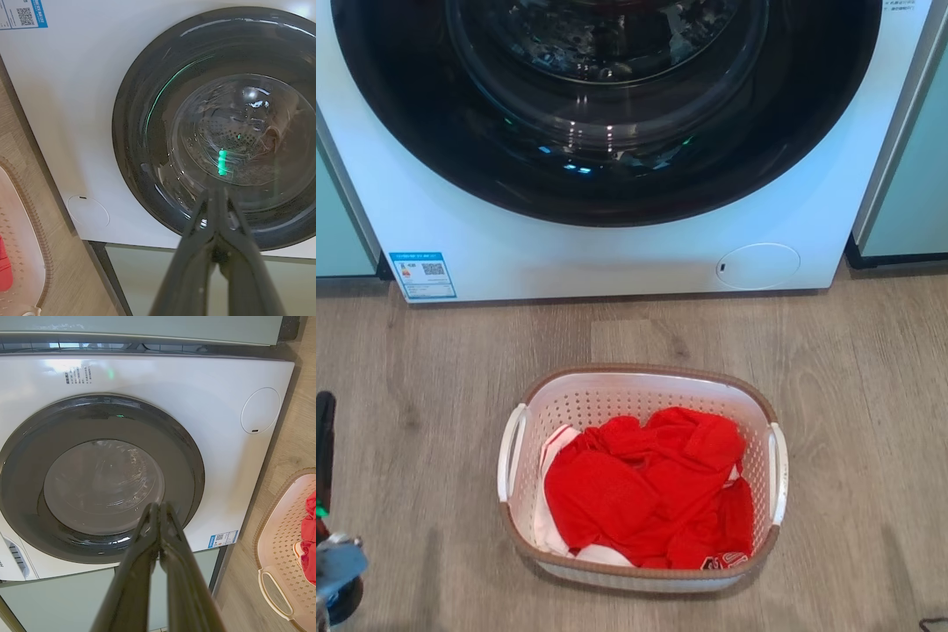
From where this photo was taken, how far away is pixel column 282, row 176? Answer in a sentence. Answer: Its depth is about 506 millimeters.
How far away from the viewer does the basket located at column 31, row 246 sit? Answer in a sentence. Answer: The basket located at column 31, row 246 sits about 505 millimeters away.
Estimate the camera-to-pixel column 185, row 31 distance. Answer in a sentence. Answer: That's 397 millimeters.
